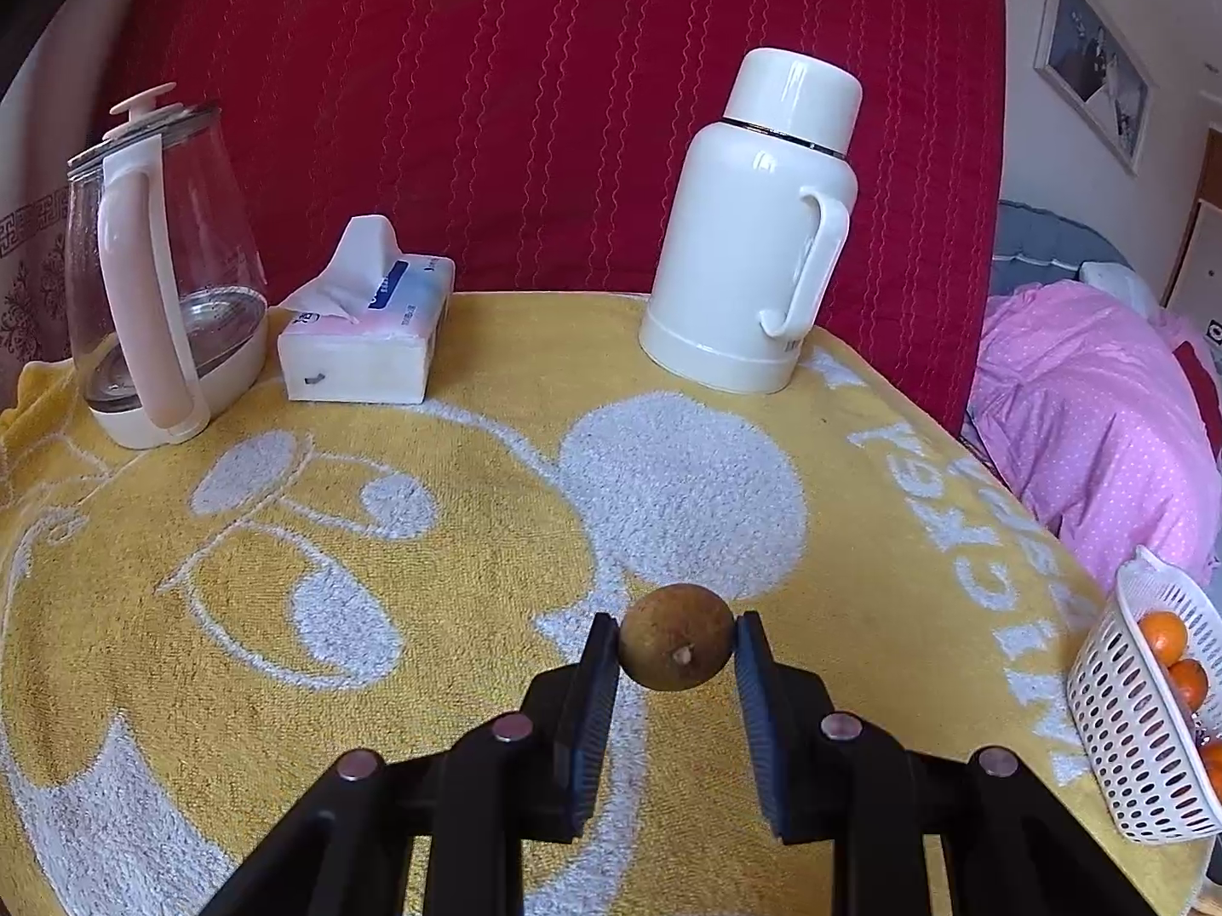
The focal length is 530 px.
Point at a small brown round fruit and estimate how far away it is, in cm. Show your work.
Pixel: (675, 648)
Endpoints: (618, 638), (733, 638)
Size in pixels = 733 - 618 = 115 px
Actual size: about 2.6 cm
Distance = focal length * actual size / size in pixels = 530 * 2.6 / 115 = 12.0 cm
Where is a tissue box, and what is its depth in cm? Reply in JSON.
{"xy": [367, 333], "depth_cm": 24.0}
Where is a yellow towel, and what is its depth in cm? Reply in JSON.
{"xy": [427, 614], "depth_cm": 18.1}
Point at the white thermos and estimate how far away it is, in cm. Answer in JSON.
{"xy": [754, 231], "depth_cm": 29.5}
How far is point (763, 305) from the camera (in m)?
0.326
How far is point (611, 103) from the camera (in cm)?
58.1
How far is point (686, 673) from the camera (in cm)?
11.4
